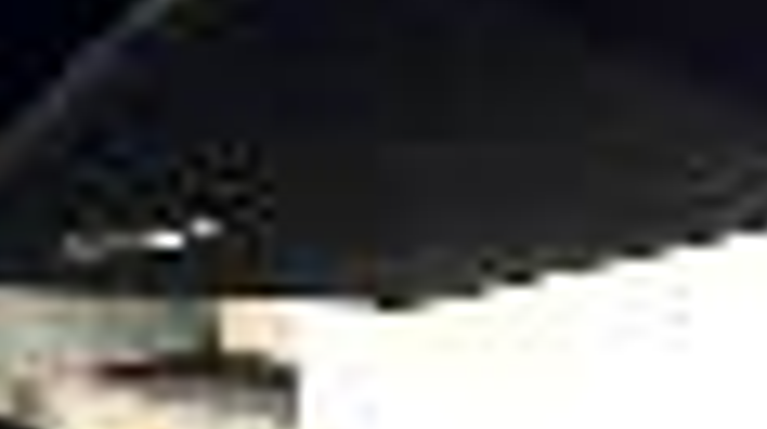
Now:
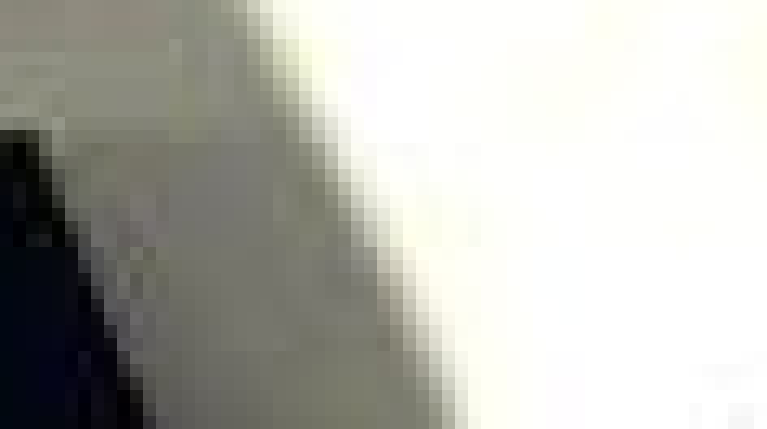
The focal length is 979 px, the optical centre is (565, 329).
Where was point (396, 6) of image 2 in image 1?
out of view
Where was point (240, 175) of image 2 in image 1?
out of view
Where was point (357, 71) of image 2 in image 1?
out of view
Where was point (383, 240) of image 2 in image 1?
out of view
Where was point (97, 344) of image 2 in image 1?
out of view
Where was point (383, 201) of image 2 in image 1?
out of view
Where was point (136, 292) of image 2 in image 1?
out of view
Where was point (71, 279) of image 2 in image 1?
out of view
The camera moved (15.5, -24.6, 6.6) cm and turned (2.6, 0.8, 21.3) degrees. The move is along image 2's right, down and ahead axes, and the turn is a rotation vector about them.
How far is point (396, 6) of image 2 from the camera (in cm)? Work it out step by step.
Match in image 1: out of view, so can't triangulate
Depth ≈ 21.4 cm
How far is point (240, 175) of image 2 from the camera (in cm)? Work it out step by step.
Match in image 1: out of view, so can't triangulate
Depth ≈ 25.1 cm
